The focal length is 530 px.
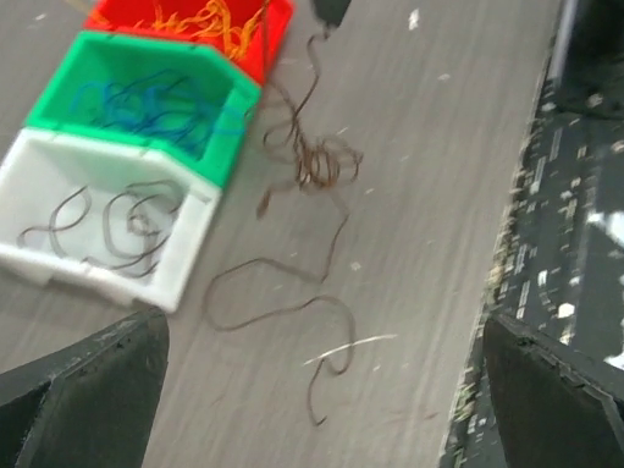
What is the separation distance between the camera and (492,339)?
0.14 m

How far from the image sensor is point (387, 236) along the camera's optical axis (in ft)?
1.59

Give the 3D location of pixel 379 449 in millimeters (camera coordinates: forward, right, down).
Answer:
(403, 53, 168)

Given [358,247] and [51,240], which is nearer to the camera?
[358,247]

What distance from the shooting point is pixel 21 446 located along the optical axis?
8.0cm

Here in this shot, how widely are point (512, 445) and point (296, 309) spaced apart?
0.35 meters

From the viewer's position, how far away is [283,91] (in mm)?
575

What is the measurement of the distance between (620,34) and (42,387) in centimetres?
58.3

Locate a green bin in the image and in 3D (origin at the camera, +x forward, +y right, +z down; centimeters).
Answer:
(65,89), at (51.4, -23.4, -13.6)

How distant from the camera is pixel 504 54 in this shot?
0.56 m

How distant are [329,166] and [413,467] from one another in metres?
0.28

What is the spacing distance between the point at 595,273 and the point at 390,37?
33.3 cm

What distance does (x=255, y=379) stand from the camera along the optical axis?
0.44 metres

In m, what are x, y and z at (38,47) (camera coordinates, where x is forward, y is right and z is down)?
(0.647, -0.325, -0.222)

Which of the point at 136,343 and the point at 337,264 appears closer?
the point at 136,343

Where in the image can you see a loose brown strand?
(301, 307)

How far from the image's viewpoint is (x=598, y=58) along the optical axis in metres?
0.54

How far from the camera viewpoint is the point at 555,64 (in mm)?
551

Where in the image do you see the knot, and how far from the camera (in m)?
[309, 163], 0.528 m

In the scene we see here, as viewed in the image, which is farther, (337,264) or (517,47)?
(517,47)

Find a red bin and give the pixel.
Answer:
(272, 4)
